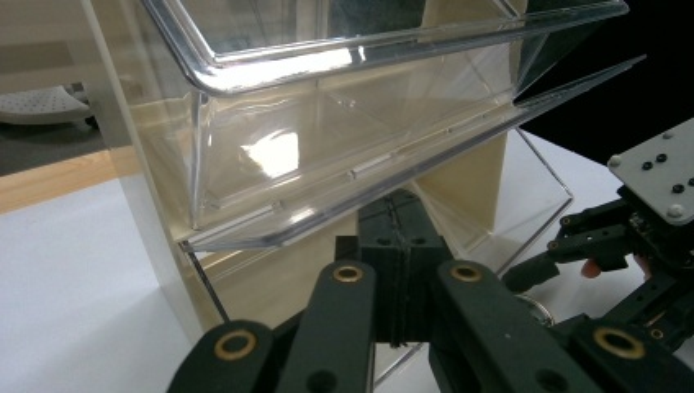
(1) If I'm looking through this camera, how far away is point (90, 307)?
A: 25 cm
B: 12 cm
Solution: A
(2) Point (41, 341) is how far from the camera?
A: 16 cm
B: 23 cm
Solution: B
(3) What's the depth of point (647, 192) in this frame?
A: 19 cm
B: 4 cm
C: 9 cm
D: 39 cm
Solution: A
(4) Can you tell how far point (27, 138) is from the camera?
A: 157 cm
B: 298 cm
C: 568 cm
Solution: A
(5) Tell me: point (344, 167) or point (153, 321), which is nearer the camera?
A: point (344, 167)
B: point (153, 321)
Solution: A
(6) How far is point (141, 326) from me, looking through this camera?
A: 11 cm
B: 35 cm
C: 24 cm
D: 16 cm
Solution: C
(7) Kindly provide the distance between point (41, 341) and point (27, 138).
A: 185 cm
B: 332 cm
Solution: A
